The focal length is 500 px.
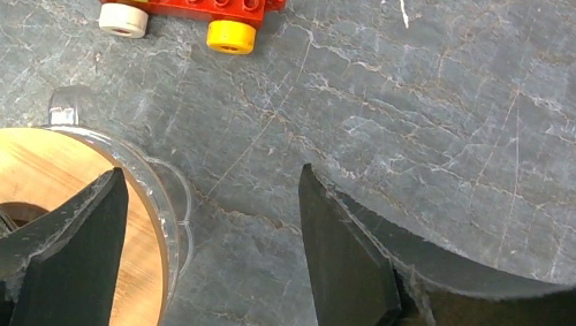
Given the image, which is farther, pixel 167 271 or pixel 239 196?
pixel 239 196

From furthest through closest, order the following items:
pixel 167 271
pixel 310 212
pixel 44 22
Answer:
pixel 44 22 → pixel 167 271 → pixel 310 212

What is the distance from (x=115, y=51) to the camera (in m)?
0.29

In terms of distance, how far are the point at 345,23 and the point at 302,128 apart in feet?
0.23

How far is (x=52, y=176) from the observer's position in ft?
0.61

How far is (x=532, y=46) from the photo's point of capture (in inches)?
12.31

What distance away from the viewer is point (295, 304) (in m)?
0.30

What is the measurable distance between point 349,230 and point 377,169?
0.21 meters

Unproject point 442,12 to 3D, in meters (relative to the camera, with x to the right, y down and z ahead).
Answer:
(0.092, -0.091, 0.307)

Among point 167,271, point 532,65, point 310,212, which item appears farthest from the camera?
point 532,65

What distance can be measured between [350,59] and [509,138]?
0.10 m

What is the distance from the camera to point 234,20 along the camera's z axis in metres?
0.27

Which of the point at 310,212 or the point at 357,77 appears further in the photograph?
the point at 357,77

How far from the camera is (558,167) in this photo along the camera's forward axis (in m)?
0.31

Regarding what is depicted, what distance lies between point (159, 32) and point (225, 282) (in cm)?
15.3

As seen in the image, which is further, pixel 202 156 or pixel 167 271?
pixel 202 156

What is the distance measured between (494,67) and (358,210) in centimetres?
23.6

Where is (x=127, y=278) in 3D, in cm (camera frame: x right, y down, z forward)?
(-6.3, 4.5, 19.2)

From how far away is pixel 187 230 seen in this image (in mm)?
291

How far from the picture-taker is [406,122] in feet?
1.00

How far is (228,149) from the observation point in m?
0.29

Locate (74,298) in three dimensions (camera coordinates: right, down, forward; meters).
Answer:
(-0.041, 0.026, 0.092)

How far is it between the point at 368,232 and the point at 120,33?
0.765ft
